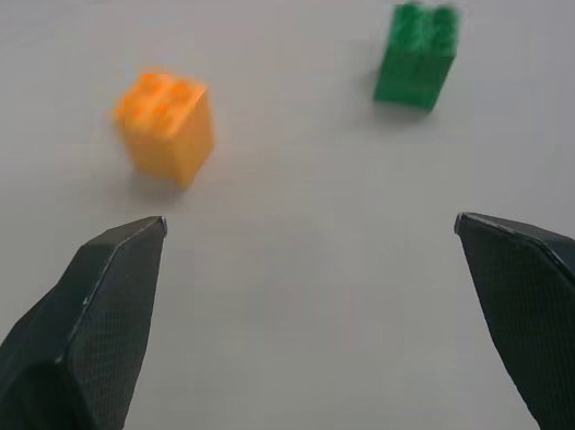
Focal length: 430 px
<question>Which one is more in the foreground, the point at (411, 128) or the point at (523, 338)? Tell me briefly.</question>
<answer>The point at (523, 338) is closest.</answer>
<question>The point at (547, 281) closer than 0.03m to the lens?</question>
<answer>no</answer>
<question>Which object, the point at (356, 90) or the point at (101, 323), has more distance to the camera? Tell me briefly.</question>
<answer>The point at (356, 90), I'd say.</answer>
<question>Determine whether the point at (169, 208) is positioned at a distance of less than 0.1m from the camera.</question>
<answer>no</answer>
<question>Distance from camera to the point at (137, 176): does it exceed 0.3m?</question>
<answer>no</answer>
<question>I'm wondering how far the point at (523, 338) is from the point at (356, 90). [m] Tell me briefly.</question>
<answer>I'd say 0.172m.</answer>
